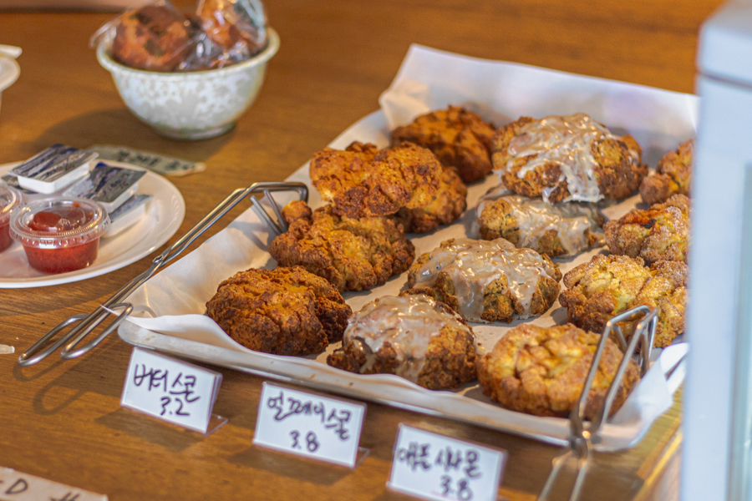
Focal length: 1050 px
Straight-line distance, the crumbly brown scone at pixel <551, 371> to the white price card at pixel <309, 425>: 13.6 centimeters.
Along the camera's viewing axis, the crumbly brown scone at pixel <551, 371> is 57.5 centimeters out.
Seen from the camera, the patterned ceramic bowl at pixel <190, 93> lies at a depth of 84.3 centimeters.
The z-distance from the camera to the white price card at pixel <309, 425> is 55.8 centimeters.
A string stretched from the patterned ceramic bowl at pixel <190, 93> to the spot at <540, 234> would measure 30.5 centimeters.
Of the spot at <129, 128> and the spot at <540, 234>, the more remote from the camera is the spot at <129, 128>.
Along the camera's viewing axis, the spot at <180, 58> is 83.6 centimeters out.
